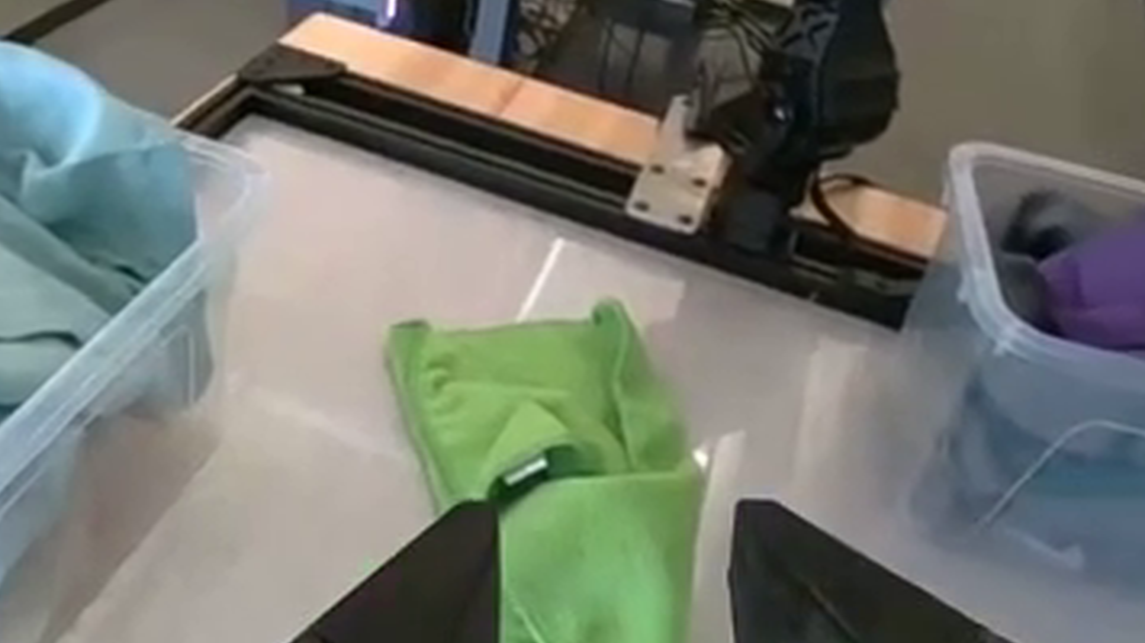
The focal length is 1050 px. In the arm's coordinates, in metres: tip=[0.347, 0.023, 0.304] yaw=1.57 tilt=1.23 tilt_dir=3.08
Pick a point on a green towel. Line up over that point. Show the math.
Green towel: at (558, 541)
Going straight down, the gripper lands: below the image
Gap right in the image ≈ 0.043 m
Gap up in the image ≈ 0.236 m
Image right, in the arm's axes = (cos(yaw), sin(yaw)) = (cos(1.57), sin(1.57)) = (0.001, 1.000)
Image up, in the arm's axes = (-sin(yaw), cos(yaw)) = (-1.000, 0.001)
Move = gap right × image right + gap up × image up = 0.043 × (0.001, 1.000) + 0.236 × (-1.000, 0.001) = (-0.236, 0.043) m
New position = tip + move = (0.347, 0.023) + (-0.236, 0.043) = (0.111, 0.066) m
Length of the move = √((-0.236)² + 0.043²) = 0.240 m
Lined up before moving (within 0.02 m)? 0.240 ≥ 0.02, so no
